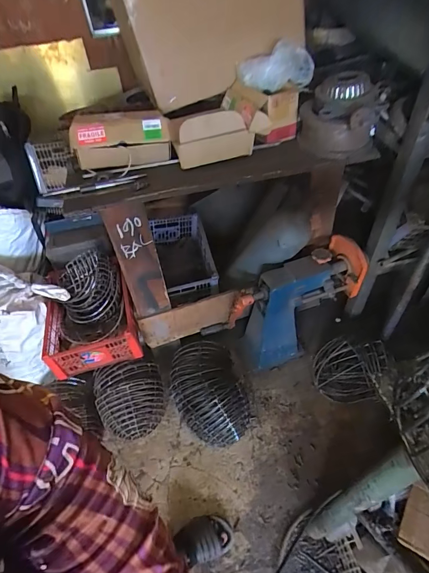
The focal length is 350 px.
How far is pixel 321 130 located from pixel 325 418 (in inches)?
37.74

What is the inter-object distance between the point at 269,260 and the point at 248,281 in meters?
0.15

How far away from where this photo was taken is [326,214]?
3.979ft

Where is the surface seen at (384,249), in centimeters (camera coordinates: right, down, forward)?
(58.3, -12.7, 120.7)

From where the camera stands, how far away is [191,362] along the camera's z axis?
133.1 cm

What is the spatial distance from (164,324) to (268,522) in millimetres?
719

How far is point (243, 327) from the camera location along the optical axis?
4.671 ft

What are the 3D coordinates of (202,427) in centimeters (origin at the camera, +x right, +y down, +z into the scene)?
(-3.9, 47.5, 119.1)

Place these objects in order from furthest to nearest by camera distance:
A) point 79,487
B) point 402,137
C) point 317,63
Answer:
point 317,63
point 402,137
point 79,487

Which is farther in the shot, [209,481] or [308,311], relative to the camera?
[308,311]

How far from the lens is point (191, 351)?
136.8 cm

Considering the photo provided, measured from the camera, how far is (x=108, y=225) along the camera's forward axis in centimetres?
104.0

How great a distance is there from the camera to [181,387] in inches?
50.30

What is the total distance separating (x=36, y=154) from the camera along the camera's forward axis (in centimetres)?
135.7

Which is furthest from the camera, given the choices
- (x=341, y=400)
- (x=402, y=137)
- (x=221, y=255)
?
(x=221, y=255)

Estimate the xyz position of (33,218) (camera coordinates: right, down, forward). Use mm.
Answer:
(-734, -275, 1433)

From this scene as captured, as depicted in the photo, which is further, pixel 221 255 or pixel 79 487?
pixel 221 255

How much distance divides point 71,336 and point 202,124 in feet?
2.96

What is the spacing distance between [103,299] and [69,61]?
40.61 inches

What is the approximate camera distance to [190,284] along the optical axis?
1.38m

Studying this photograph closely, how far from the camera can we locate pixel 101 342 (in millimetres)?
1230

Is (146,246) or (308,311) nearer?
(146,246)

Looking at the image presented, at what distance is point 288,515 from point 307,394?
410 millimetres
